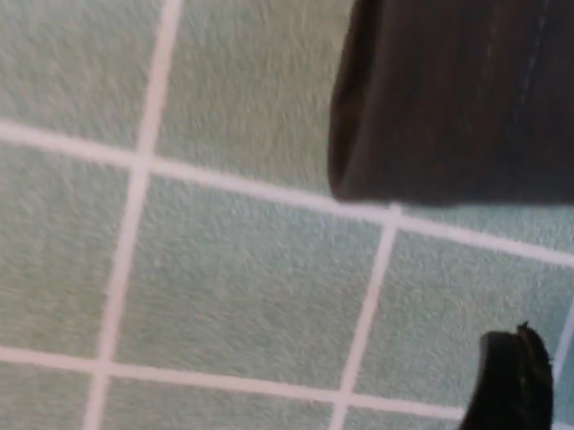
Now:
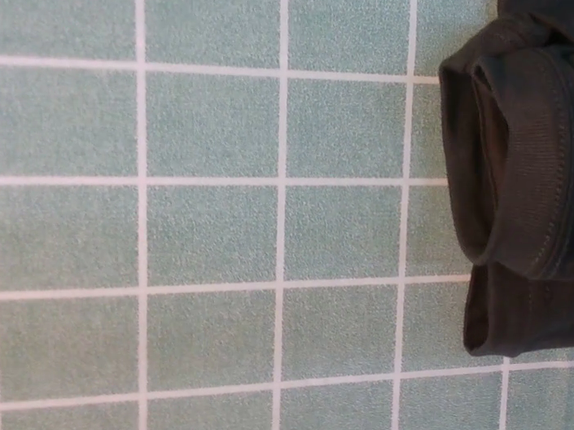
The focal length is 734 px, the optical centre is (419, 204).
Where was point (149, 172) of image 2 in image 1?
out of view
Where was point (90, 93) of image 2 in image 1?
out of view
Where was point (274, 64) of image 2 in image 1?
out of view
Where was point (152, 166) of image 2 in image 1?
out of view
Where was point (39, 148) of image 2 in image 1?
out of view
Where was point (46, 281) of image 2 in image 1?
out of view
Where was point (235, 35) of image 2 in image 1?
out of view
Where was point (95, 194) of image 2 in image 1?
out of view
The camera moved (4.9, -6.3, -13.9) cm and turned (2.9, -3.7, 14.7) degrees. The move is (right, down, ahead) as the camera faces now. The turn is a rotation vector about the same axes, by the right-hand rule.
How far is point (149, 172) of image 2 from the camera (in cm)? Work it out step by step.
Same point in image 1: out of view, so can't triangulate
Depth by eye ≈ 26.0 cm
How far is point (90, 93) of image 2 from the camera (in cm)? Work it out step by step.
Same point in image 1: out of view, so can't triangulate
Depth by eye ≈ 25.1 cm
